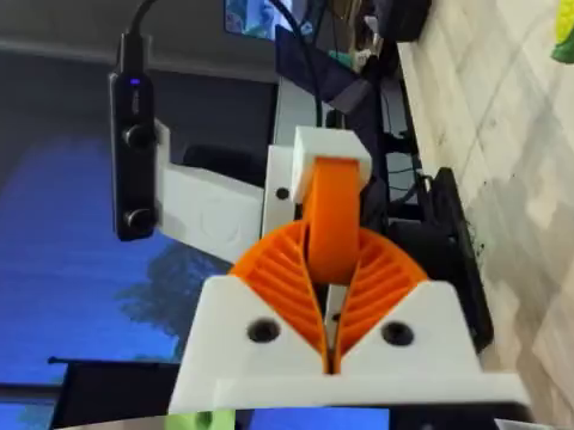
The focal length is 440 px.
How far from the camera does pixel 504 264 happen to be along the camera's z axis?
1.124 ft

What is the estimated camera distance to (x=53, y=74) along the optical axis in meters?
2.955

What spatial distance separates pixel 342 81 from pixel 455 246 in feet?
1.845

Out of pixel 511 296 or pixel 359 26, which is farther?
pixel 359 26

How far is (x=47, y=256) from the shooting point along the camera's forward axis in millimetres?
2378

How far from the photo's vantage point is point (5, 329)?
2.186m

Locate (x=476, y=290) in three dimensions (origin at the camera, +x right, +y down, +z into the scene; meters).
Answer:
(0.164, 0.066, 0.370)

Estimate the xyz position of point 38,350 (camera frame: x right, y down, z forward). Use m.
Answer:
(-1.166, 0.641, 2.156)

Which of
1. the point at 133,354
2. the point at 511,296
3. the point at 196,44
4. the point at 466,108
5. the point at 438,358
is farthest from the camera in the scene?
the point at 196,44

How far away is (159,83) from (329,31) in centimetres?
149.6

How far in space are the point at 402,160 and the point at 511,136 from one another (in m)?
0.680

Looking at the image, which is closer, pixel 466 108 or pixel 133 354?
pixel 466 108

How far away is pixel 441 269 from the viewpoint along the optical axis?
39.6cm

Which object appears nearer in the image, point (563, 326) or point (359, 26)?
point (563, 326)

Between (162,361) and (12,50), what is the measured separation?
2.308 m

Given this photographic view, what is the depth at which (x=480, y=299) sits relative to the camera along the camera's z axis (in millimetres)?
365

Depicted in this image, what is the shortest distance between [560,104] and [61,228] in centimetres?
259.2

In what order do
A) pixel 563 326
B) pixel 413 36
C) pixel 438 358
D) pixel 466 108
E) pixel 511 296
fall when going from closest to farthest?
1. pixel 438 358
2. pixel 563 326
3. pixel 511 296
4. pixel 466 108
5. pixel 413 36

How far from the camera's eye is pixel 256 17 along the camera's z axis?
1563 millimetres

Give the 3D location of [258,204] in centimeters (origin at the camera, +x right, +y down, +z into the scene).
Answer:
(-1.8, -0.7, 29.4)

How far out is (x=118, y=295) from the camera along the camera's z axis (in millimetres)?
2326

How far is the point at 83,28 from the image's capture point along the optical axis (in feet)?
9.464

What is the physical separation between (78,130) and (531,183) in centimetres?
290.5
